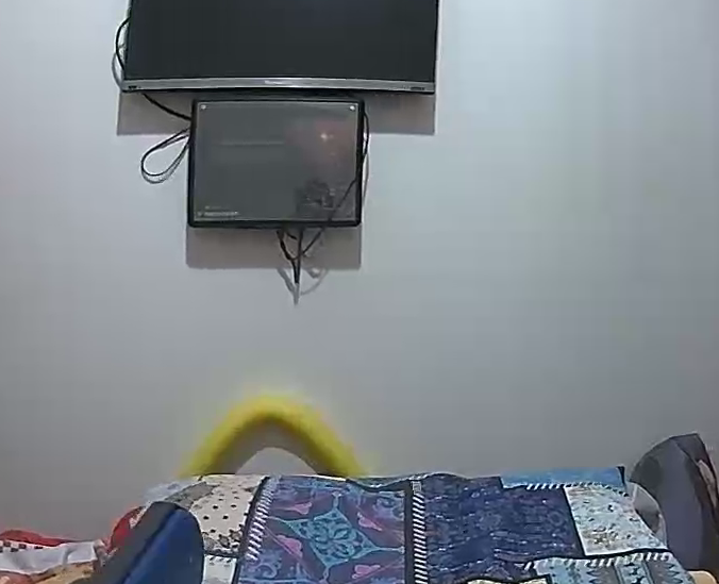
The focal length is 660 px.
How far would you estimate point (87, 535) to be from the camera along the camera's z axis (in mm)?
1531

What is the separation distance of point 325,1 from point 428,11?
0.24 metres

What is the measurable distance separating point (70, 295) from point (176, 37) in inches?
25.14

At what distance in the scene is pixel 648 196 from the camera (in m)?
1.61

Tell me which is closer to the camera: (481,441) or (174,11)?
(174,11)

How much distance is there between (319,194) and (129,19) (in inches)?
24.25

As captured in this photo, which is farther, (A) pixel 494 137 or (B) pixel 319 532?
(A) pixel 494 137

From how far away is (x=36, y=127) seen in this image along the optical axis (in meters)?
1.42

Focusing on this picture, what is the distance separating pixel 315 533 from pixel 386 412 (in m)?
0.85

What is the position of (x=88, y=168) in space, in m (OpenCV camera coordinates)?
(-0.651, -0.292, 1.448)

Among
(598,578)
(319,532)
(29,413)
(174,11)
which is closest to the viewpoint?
(598,578)

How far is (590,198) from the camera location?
1592mm

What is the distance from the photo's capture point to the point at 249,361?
1.54 m

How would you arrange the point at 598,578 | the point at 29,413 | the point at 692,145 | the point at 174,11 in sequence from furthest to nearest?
1. the point at 692,145
2. the point at 29,413
3. the point at 174,11
4. the point at 598,578

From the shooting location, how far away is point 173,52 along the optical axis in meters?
1.37

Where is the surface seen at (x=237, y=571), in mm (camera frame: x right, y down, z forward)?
(-144, 304, 670)

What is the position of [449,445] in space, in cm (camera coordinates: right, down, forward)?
(22.3, 38.9, 162.2)

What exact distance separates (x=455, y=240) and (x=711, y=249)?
0.75 m

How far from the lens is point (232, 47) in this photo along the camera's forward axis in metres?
1.39

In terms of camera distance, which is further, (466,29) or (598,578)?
(466,29)

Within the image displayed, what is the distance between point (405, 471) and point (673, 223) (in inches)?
38.58

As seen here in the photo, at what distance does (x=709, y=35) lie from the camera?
158.1 centimetres

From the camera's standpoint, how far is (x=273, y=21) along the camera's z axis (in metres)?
1.39
